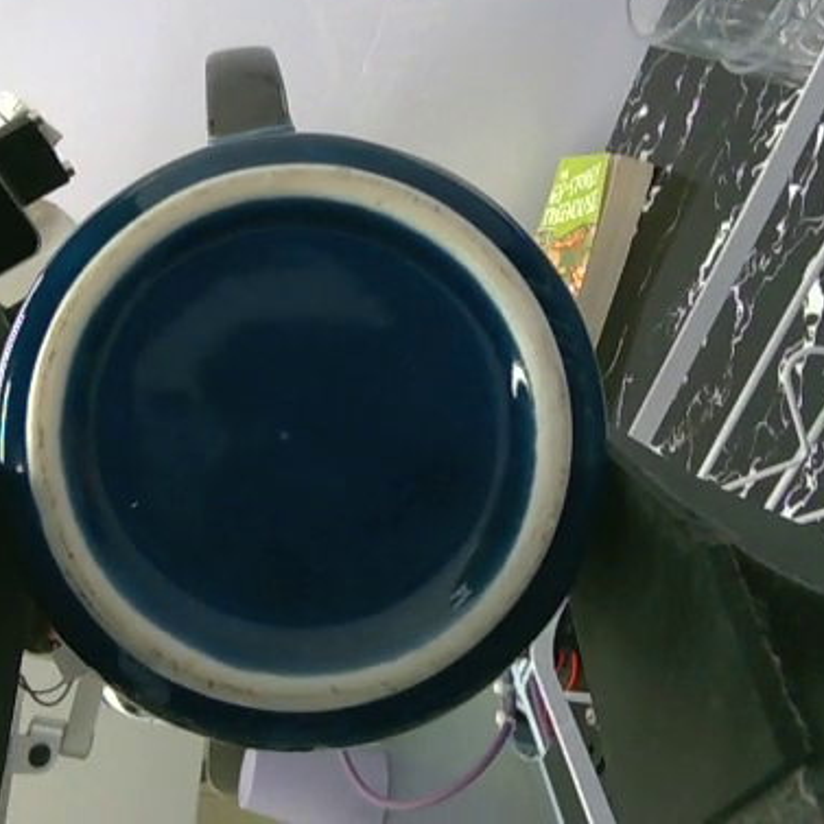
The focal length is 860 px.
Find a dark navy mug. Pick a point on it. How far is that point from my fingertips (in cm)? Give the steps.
Where the fingertips would meet: pixel (308, 420), depth ~ 14.9 cm
Dark navy mug: pixel (302, 440), depth ~ 11.0 cm
Ahead = object depth - fingertip depth = 11.0 - 14.9 = -3.9 cm
Right of the fingertips ~ 0.0 cm
Down from the fingertips ~ -0.3 cm
Straight-line distance = sqrt(ahead**2 + right**2 + down**2) = sqrt((-3.9)**2 + 0.0**2 + (-0.3)**2) = 3.9 cm
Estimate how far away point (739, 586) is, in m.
0.080
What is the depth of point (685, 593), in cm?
9.2
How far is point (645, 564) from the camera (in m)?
0.103
